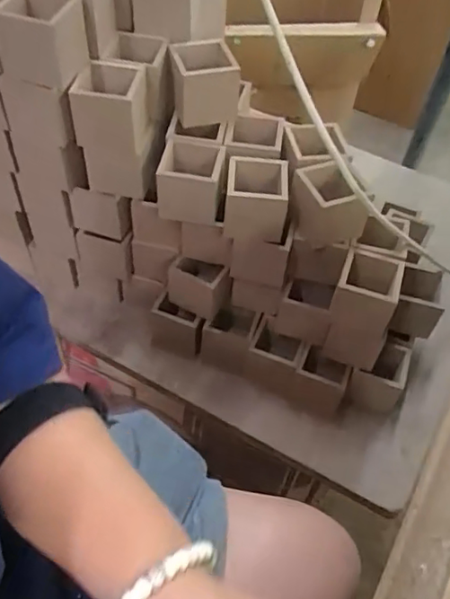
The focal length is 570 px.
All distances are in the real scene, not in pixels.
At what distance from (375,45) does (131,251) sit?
722 mm

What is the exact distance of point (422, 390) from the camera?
70.9 cm

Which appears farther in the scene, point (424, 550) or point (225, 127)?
point (225, 127)

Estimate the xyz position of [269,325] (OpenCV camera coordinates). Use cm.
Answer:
(5.5, 3.3, 70.8)

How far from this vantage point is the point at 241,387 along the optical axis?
2.266 ft

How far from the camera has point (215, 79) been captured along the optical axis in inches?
23.87

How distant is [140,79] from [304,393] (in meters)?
0.388

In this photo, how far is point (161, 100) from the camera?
24.98 inches

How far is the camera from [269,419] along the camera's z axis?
67.3 cm

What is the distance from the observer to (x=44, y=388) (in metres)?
0.301

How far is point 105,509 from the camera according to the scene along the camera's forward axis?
0.260m

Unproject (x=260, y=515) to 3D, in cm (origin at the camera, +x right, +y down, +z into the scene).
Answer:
(3.2, 19.5, 50.2)

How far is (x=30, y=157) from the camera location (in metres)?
0.616

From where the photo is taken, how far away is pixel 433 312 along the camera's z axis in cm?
65.3

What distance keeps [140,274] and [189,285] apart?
0.092 meters

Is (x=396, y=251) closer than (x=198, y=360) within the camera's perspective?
Yes

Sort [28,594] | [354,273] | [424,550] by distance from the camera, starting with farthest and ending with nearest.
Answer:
[354,273]
[424,550]
[28,594]

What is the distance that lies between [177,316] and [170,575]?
1.523 ft

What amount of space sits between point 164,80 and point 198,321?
27.5 cm

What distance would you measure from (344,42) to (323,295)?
0.701 m

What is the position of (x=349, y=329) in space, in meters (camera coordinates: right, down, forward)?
(0.137, 0.033, 0.621)

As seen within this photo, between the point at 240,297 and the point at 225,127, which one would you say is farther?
the point at 240,297

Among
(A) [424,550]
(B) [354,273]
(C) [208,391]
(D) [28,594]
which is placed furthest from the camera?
(C) [208,391]
